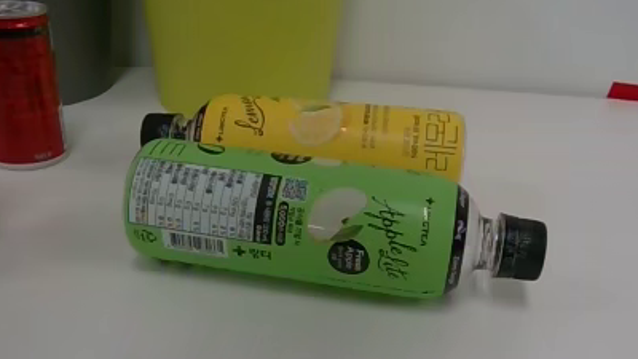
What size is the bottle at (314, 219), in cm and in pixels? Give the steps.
True size ≈ 20.3 cm
Endpoints: (126, 191), (544, 255)
Size in the image = sqrt((544 - 126)^2 + (255 - 191)^2) = 423 px
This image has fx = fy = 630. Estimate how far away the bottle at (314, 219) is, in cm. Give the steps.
Distance = focal length * true size / size in the image = 630 * 20.3 / 423 = 30.2 cm
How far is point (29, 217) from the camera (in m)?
0.372
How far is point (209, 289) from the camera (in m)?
0.318
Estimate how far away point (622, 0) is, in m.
0.644
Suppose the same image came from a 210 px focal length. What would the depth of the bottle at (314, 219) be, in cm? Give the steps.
Distance = focal length * true size / size in the image = 210 * 20.3 / 423 = 10.1 cm
